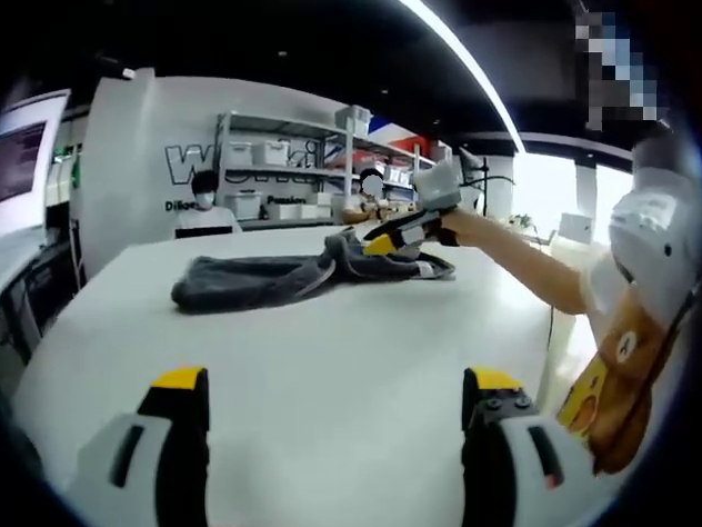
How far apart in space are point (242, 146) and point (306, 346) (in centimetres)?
239.9

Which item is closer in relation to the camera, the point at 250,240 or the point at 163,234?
the point at 250,240

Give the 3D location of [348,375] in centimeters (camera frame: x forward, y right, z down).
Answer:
(19.6, -0.2, 10.1)

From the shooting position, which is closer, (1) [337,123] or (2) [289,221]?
(2) [289,221]

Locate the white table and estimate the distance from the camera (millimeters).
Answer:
(329,364), 211 millimeters

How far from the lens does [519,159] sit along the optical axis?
15.223 feet

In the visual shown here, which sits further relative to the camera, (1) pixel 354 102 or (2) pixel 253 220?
(1) pixel 354 102

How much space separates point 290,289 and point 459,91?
4.48m

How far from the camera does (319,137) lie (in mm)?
2898

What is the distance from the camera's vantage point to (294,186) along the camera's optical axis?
110.87 inches

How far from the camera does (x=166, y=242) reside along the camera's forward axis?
77.1 cm

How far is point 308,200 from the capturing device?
2.86 meters

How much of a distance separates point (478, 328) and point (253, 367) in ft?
0.92

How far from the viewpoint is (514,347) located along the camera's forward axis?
22.6 centimetres

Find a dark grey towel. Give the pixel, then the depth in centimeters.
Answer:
(263, 280), 35.4 centimeters

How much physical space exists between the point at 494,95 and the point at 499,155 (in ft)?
11.09

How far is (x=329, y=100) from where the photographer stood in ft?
9.80

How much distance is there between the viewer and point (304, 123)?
7.616ft

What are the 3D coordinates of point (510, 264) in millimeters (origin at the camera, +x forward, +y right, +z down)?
(323, 264, 1)
